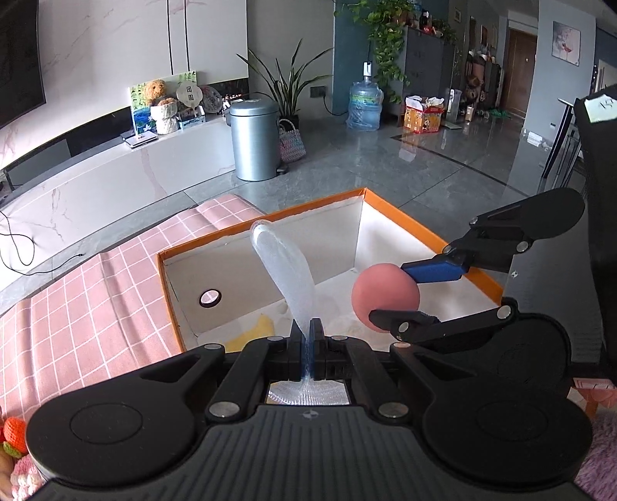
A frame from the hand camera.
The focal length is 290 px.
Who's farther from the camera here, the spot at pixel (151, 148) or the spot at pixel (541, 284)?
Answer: The spot at pixel (151, 148)
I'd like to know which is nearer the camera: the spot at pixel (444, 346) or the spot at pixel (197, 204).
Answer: The spot at pixel (444, 346)
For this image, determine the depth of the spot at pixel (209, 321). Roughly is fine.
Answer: 10 inches
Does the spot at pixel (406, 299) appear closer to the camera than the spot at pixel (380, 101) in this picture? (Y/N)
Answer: Y
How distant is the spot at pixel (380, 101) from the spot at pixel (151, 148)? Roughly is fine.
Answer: 68 inches
